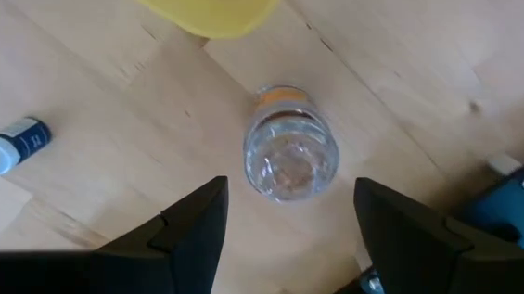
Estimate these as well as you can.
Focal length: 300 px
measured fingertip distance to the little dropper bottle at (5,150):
13.8 cm
